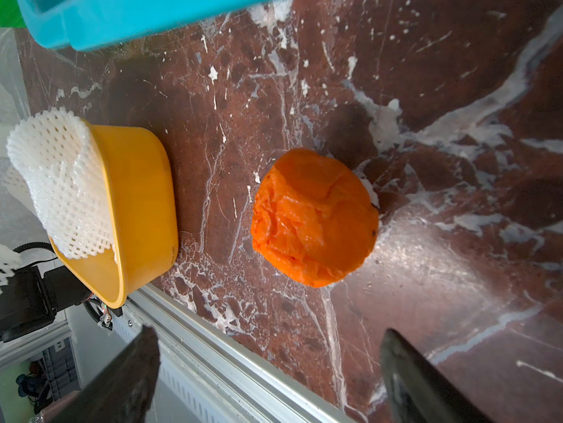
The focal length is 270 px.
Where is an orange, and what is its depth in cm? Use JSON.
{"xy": [316, 213], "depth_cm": 11.0}
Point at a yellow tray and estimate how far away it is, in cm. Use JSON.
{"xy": [134, 154], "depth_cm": 22.7}
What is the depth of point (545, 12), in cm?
9.4
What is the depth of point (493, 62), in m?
0.105
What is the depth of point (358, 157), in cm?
14.5
